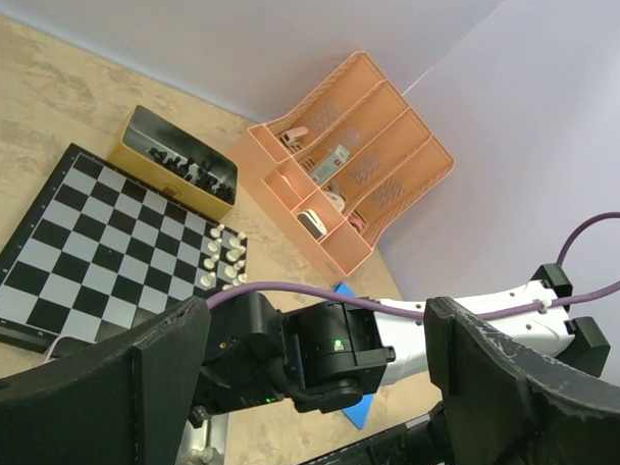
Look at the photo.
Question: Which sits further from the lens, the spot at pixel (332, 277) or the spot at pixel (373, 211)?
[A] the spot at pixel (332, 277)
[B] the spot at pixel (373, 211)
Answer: B

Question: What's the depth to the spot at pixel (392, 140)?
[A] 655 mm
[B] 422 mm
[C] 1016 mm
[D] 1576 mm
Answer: C

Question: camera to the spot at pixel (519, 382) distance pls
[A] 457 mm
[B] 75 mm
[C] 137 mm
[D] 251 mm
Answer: B

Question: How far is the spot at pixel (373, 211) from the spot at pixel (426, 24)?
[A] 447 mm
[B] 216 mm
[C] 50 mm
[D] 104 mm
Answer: A

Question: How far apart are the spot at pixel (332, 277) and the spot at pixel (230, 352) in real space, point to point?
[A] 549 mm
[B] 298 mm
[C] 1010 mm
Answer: A

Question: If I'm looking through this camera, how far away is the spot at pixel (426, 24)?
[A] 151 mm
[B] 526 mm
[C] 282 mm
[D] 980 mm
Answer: D

